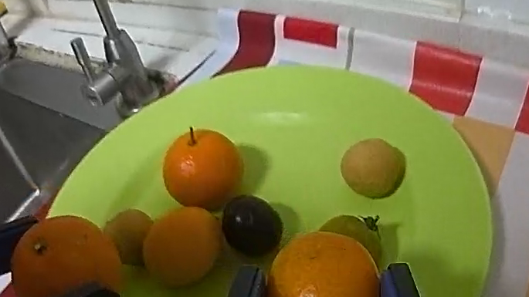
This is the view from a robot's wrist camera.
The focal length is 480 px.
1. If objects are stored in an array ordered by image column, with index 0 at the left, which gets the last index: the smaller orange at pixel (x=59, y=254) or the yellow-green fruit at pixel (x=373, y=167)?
the yellow-green fruit
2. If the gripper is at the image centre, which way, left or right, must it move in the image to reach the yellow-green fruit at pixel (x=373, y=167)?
right
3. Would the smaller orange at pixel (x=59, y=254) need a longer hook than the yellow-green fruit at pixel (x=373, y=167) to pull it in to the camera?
no
